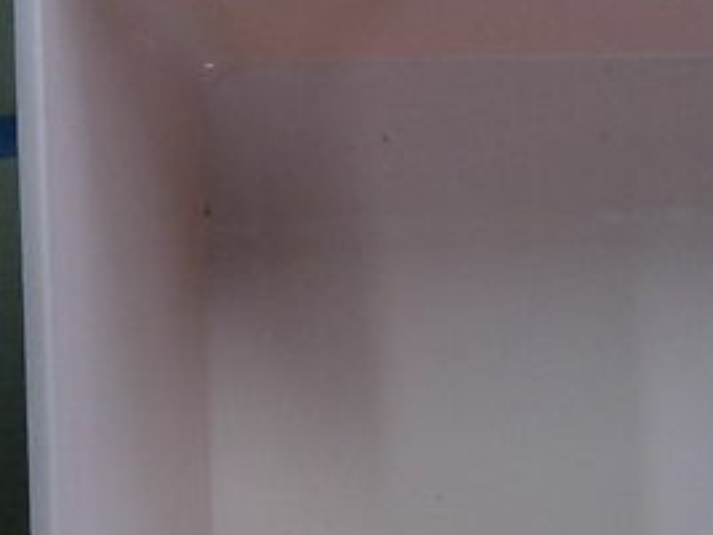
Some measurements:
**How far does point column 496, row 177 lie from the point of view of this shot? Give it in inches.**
11.6 inches.

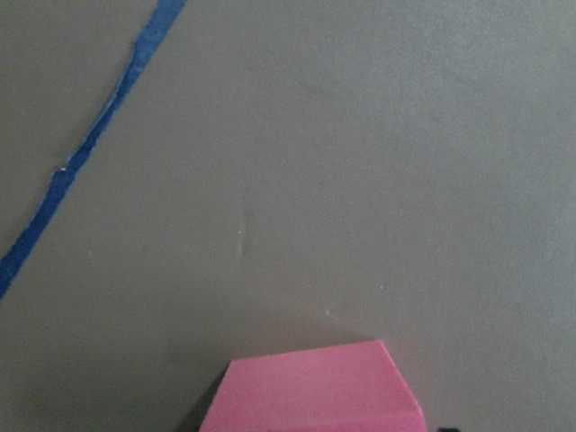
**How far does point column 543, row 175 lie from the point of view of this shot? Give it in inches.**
6.7 inches.

